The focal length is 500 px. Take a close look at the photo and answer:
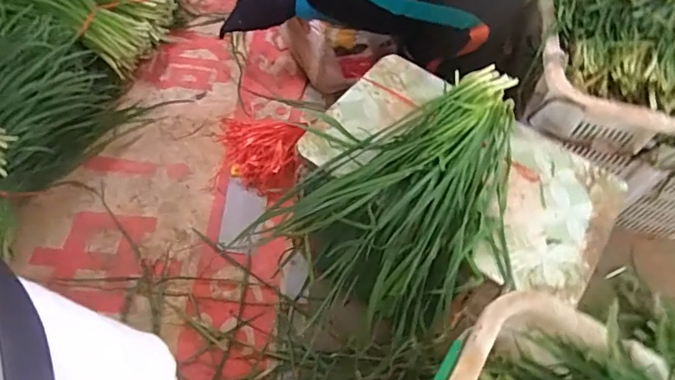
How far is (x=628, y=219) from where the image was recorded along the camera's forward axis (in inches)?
42.31

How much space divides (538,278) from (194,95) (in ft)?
2.955

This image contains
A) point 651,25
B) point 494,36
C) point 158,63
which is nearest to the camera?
point 651,25

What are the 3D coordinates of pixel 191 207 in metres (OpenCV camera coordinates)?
(-0.305, 0.037, 1.054)

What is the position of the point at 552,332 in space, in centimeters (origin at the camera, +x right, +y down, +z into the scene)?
(25.7, 17.1, 60.1)

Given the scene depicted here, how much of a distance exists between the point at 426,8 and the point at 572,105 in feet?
1.042

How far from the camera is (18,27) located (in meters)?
1.039

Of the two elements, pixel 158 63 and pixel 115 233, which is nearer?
pixel 115 233

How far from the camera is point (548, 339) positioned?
23.71 inches

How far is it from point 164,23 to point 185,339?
0.817m

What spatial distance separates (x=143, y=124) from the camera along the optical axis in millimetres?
1175

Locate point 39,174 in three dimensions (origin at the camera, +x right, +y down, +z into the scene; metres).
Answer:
(-0.580, -0.030, 0.977)

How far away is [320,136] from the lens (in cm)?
79.3

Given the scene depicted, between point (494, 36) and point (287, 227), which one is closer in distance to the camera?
point (287, 227)

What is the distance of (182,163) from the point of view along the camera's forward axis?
1.117m

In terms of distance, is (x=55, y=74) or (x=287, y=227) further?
(x=55, y=74)

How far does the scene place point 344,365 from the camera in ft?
2.959

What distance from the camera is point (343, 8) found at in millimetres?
1122

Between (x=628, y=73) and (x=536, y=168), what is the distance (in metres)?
0.231

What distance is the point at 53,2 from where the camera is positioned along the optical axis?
1119 mm

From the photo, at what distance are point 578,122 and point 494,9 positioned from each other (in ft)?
1.291

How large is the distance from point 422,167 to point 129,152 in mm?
725

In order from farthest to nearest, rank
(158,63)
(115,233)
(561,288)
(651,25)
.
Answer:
1. (158,63)
2. (115,233)
3. (651,25)
4. (561,288)
